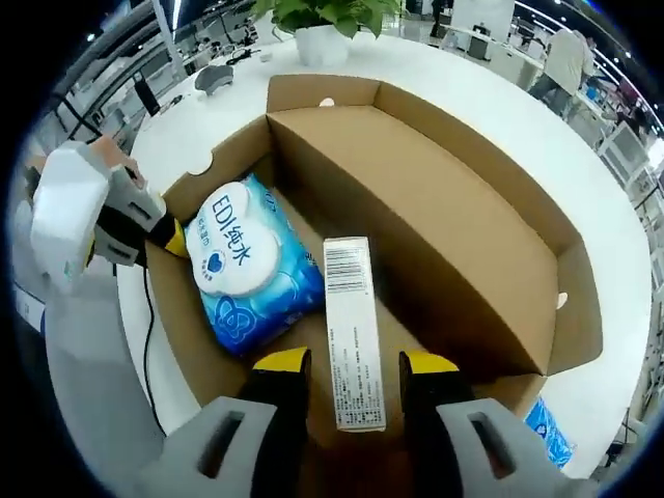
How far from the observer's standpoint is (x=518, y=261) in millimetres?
121

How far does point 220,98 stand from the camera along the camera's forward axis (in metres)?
0.403

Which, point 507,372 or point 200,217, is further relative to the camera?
point 200,217

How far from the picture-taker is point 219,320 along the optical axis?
0.131 meters

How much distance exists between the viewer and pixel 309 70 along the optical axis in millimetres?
413

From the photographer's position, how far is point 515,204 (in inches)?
6.72

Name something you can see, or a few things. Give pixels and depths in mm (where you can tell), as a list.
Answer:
- potted plant [311, 31]
- box [415, 197]: 125 mm
- blue packet [545, 425]
- slim white carton [353, 332]: 112 mm

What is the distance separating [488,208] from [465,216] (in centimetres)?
4.4

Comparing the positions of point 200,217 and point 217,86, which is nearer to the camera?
point 200,217

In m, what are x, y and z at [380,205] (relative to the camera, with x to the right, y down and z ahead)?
(0.017, -0.026, 0.119)

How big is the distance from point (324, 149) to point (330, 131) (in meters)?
0.036

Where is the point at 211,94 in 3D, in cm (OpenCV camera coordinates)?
(-41.5, -47.9, 43.1)

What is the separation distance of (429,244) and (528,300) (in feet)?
0.261

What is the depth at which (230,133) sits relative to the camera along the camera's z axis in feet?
1.011

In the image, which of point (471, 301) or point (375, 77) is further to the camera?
point (375, 77)

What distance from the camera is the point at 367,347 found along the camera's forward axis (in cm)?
11.0

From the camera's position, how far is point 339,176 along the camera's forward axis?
134 mm

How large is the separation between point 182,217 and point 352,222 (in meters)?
0.164
